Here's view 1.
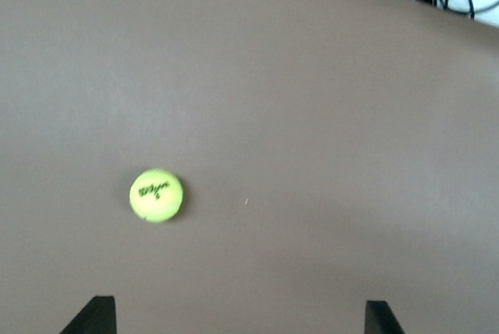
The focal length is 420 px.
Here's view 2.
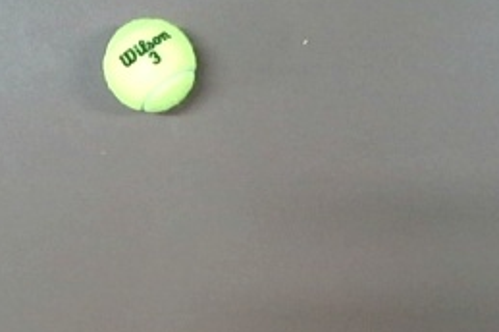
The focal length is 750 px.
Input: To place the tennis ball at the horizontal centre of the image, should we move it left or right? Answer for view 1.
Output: Right.
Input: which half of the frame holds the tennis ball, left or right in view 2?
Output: Left.
